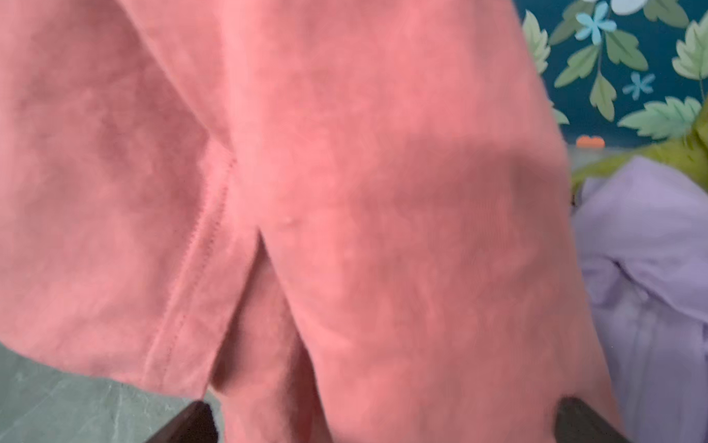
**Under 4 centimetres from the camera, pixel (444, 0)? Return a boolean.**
false

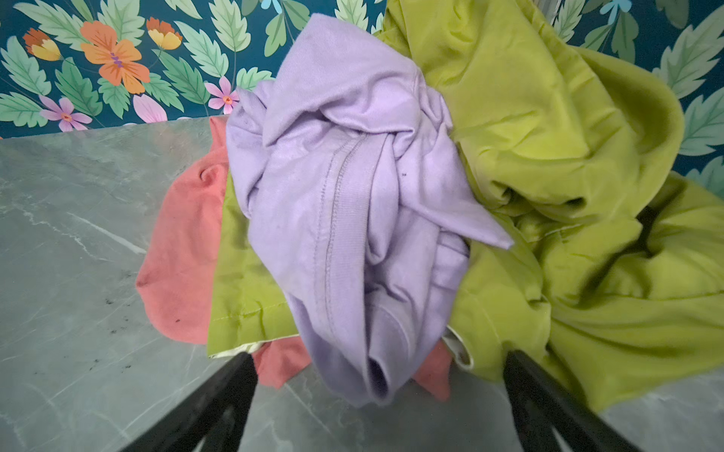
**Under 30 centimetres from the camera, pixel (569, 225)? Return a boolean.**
true

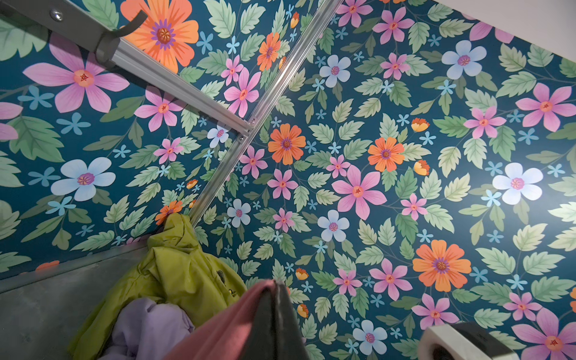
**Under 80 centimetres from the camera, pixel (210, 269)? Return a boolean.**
true

